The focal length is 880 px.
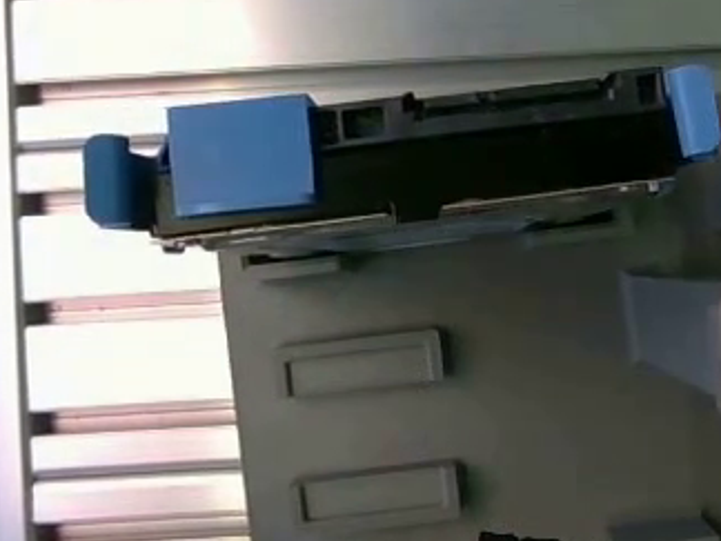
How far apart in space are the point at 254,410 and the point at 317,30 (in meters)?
0.138

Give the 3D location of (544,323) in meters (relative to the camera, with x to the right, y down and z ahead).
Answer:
(0.065, 0.019, 0.307)

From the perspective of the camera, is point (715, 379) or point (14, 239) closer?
point (715, 379)

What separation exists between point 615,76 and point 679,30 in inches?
6.67

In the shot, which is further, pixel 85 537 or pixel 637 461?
pixel 85 537

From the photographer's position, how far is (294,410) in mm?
316

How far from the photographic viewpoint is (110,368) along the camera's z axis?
1.088 ft

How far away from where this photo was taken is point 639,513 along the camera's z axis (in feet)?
1.004

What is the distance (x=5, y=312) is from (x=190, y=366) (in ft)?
0.227

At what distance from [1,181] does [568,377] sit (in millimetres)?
216

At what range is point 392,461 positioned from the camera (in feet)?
1.023

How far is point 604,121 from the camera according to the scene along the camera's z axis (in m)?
0.162

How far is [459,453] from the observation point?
0.310 metres

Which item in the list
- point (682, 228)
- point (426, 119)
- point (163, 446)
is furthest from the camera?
point (163, 446)

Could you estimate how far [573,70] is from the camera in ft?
1.026

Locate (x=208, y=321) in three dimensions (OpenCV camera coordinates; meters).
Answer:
(-0.054, 0.018, 0.327)

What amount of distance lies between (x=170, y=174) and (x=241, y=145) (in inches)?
0.61

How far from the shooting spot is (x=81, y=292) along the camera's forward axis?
333mm

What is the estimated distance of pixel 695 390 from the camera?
30.4cm

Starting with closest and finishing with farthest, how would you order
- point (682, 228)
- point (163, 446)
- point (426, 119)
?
1. point (426, 119)
2. point (682, 228)
3. point (163, 446)

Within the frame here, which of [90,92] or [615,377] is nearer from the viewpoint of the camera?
[615,377]

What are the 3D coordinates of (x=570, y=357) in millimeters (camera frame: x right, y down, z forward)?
(75, 31, 307)

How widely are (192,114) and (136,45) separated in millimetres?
179
